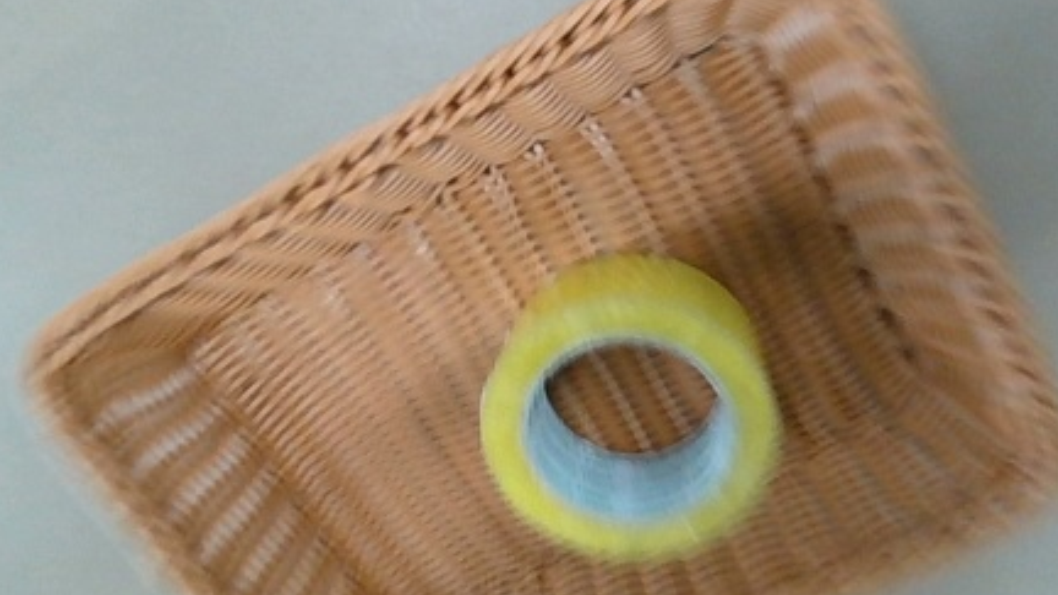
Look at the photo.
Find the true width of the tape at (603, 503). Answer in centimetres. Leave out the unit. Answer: 10.9
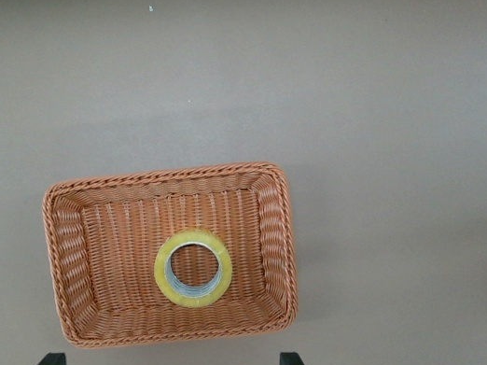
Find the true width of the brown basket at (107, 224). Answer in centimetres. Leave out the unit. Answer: 24.2
